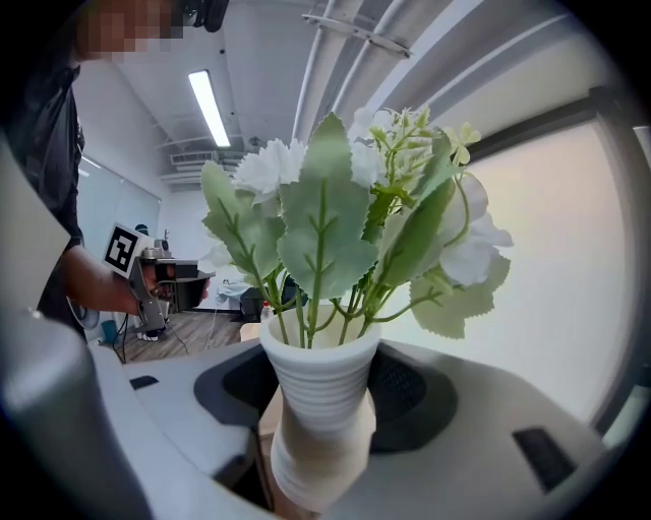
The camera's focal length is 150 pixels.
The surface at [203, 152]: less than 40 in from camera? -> No
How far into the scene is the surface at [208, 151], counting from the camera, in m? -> 1.852 m
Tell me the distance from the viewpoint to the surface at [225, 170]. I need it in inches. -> 86.0 in
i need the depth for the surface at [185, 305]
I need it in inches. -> 8.3 in
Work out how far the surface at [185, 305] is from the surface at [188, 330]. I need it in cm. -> 251.2 cm
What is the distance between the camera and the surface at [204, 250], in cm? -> 245.6 cm
